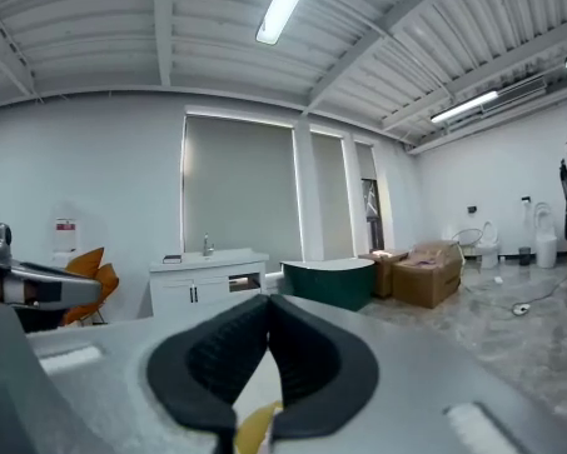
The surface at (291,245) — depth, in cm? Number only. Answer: 240.8
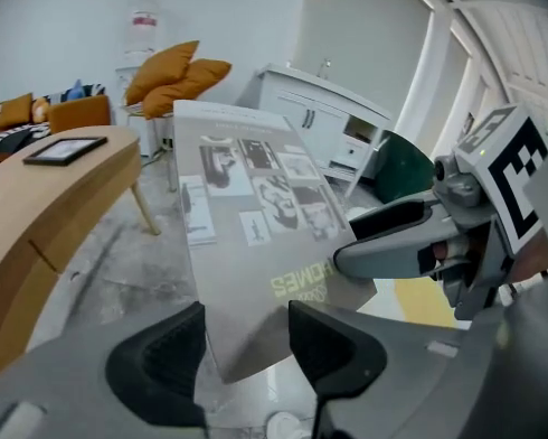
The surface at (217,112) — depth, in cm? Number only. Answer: 14.4
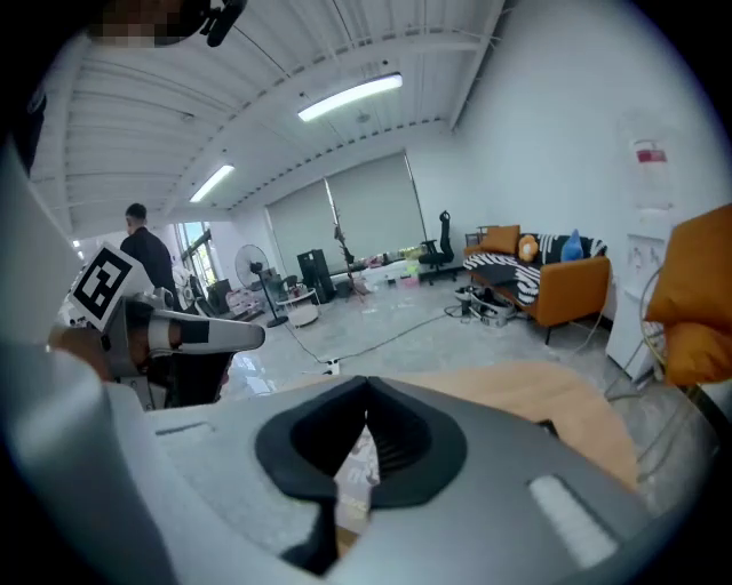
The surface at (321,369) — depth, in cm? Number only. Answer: 159.2
